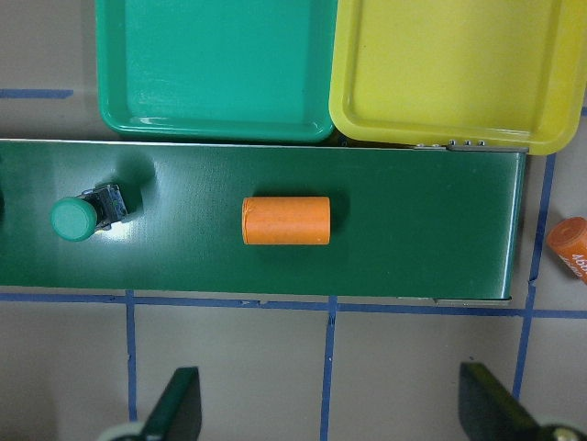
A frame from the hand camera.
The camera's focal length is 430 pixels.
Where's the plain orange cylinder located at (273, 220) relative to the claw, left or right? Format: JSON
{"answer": "left"}
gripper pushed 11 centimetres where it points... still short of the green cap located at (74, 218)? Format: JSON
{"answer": true}
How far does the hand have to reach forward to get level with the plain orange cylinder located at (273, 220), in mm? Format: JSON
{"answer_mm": 228}
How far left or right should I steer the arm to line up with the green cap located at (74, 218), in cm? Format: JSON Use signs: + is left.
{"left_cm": 20.6}
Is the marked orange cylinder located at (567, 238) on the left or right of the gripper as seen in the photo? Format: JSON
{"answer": "right"}
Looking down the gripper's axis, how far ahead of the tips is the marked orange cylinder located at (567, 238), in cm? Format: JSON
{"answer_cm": 31.7}
